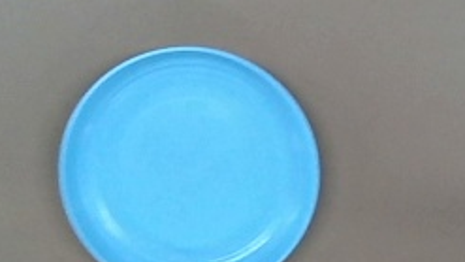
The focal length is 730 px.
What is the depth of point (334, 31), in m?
0.566
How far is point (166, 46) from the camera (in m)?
0.563
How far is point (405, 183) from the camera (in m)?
0.599
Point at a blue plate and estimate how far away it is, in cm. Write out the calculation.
Position in the image: (189, 170)
Edge pixels: (59, 172), (319, 172)
Size in pixels = 319 - 59 = 260 px
Real size ≈ 20.1 cm
Depth = focal length · real size / size in pixels = 730 · 20.1 / 260 = 56.4 cm
